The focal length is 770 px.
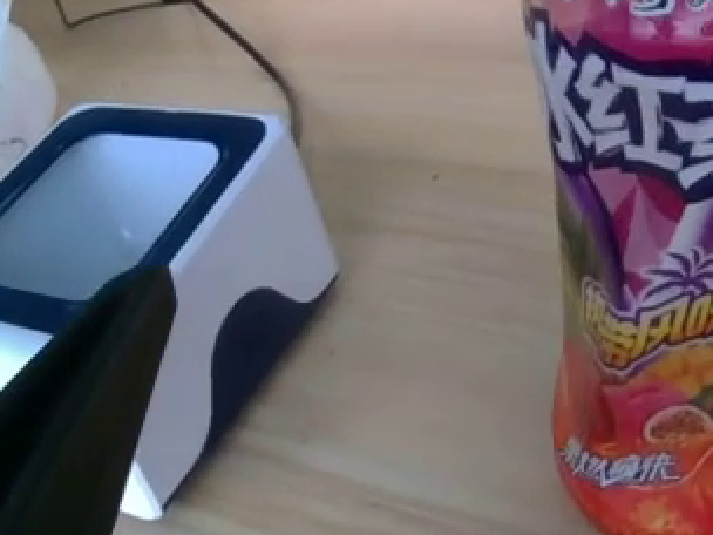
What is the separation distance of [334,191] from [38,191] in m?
0.11

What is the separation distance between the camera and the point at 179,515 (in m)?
0.21

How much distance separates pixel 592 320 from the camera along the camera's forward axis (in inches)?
4.97

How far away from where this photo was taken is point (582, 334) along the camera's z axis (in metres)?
0.13

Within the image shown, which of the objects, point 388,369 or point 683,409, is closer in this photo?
point 683,409

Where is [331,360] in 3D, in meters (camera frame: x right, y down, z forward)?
(-0.007, 0.030, 0.243)

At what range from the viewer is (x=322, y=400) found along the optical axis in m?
0.23

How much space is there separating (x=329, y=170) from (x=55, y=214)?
0.12m

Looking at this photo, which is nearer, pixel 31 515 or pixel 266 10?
pixel 31 515

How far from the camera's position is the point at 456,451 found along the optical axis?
20.2cm

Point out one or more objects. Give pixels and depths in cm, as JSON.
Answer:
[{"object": "white barcode scanner", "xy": [90, 210], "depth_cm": 24.3}]

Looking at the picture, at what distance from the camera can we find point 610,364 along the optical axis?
12.9cm

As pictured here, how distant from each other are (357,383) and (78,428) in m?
0.15

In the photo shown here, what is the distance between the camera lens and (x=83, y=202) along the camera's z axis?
245 millimetres

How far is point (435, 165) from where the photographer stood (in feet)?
1.02

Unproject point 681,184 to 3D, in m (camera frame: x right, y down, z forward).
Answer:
(0.044, -0.011, 0.102)

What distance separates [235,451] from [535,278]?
108 millimetres

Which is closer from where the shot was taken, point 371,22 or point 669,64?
point 669,64
